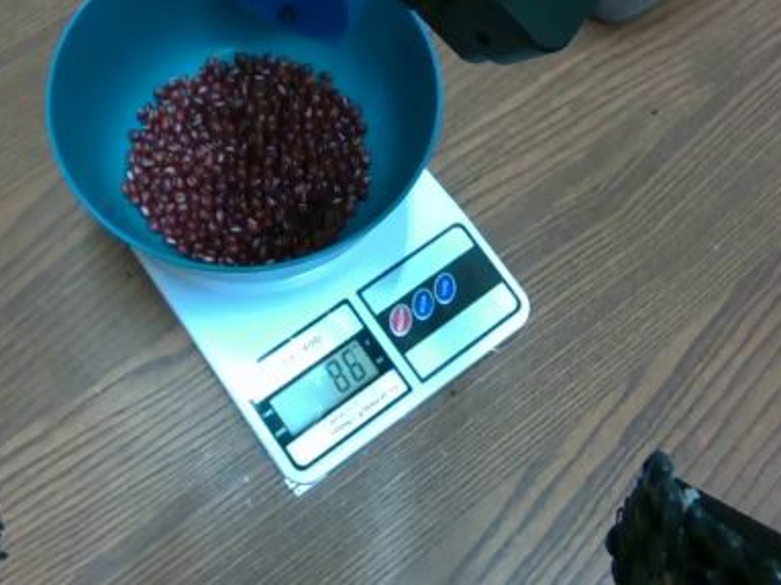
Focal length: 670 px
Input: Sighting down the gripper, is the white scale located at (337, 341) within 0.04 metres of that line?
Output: No.
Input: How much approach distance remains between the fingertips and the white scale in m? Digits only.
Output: 0.207
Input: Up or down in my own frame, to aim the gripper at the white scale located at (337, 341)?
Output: down
